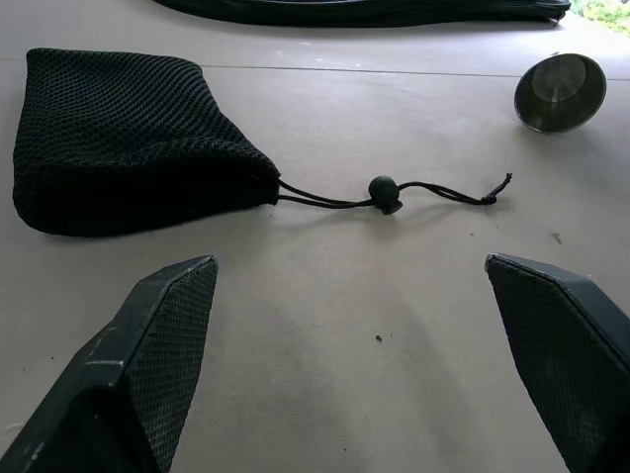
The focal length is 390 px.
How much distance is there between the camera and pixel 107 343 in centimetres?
6.1

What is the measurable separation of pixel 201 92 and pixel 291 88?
7.0cm

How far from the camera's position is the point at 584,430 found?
0.064 meters

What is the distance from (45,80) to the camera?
205 millimetres

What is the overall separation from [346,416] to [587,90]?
11.33 inches

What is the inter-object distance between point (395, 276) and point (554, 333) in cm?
8.7

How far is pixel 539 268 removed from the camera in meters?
0.082

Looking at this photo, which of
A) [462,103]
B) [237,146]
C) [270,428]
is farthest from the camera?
[462,103]

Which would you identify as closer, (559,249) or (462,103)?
(559,249)

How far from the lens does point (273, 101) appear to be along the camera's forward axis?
0.814 feet

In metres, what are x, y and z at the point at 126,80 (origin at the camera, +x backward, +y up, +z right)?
(-0.215, 0.087, -0.105)

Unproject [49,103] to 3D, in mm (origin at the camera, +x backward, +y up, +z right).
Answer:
(-188, 65, -129)

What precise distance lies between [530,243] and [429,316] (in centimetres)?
7.5

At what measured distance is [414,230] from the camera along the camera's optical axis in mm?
179

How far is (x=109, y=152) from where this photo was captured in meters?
0.163

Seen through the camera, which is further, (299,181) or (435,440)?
(299,181)

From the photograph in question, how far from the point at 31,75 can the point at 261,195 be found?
151 millimetres

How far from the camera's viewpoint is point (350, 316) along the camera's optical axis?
0.142 m

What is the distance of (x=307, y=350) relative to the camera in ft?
0.425

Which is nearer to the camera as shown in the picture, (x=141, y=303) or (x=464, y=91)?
(x=141, y=303)

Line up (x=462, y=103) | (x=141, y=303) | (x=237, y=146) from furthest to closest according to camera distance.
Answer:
(x=462, y=103) → (x=237, y=146) → (x=141, y=303)

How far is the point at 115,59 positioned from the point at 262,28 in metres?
0.164

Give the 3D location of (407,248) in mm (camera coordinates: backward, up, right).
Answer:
(-170, -5, 40)
